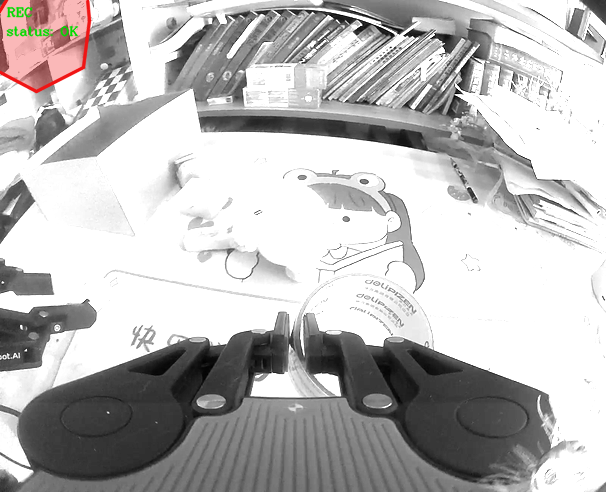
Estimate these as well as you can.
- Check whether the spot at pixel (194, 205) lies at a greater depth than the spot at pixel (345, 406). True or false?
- true
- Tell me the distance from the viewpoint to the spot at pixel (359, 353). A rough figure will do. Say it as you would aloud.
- eight centimetres
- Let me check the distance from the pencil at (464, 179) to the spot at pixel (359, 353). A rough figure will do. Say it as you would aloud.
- forty-two centimetres
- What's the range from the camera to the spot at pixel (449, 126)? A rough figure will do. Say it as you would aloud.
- forty-four centimetres
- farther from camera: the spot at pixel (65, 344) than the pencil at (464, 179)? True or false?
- false
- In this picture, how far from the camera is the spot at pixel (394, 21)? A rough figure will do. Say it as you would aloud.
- forty centimetres
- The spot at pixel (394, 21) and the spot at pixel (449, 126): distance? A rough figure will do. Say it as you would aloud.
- twenty-five centimetres
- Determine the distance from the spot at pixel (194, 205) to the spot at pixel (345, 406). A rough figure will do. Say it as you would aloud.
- thirty-one centimetres
